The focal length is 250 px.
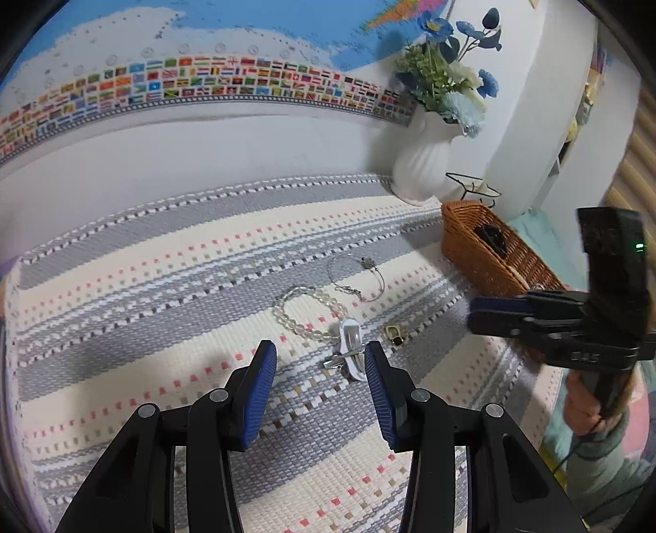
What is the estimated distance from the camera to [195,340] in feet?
0.57

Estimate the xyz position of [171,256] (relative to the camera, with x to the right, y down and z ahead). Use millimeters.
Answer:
(-147, -23, 215)

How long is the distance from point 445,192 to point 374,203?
318 millimetres

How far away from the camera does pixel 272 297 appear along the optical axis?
0.22 meters

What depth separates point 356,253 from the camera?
290 millimetres

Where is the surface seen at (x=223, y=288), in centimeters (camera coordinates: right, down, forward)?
(-8.8, 0.7, 21.2)

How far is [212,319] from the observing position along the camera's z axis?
18.9 cm

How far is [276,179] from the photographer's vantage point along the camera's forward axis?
1.088ft

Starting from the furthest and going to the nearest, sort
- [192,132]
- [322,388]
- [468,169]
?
[468,169]
[192,132]
[322,388]

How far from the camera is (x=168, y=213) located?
240 millimetres

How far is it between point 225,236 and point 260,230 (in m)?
0.04

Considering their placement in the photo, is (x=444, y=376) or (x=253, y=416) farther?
(x=444, y=376)

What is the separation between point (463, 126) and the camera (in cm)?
29.4

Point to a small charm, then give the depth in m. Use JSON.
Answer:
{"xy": [356, 274], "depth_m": 0.267}

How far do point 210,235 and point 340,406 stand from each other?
0.21 meters

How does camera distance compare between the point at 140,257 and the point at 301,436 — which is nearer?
the point at 301,436

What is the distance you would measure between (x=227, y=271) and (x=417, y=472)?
0.715 ft

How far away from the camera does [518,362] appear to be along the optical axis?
233mm
